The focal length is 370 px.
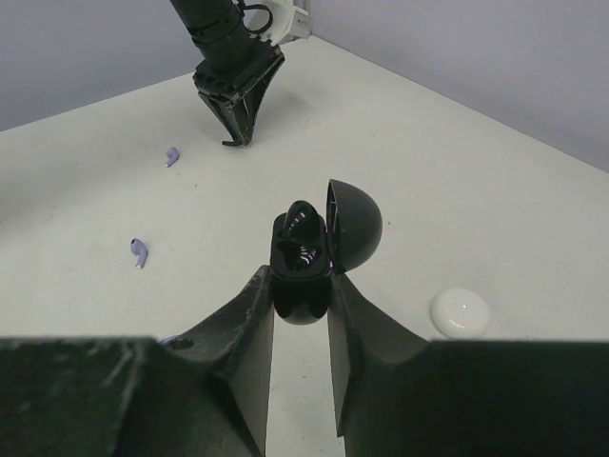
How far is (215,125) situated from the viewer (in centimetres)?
54.9

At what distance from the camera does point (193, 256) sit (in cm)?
38.0

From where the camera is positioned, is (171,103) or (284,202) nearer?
(284,202)

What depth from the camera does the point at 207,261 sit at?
376 mm

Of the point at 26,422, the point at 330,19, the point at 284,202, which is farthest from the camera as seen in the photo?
the point at 330,19

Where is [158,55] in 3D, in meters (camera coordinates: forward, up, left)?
(0.696, 0.332, 0.280)

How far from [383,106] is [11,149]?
542mm

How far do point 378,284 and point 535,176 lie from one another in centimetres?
28.0

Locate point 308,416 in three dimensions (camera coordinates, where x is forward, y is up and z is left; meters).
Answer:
(0.277, -0.140, -0.002)

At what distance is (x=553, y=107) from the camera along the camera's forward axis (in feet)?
1.694

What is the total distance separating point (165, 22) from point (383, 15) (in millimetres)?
398

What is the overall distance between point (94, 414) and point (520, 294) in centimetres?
39.3

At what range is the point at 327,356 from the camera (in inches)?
12.20

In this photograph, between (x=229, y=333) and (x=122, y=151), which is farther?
(x=122, y=151)

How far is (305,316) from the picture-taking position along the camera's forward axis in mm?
128

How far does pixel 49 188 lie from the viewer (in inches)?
17.71

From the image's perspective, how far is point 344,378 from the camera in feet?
0.293
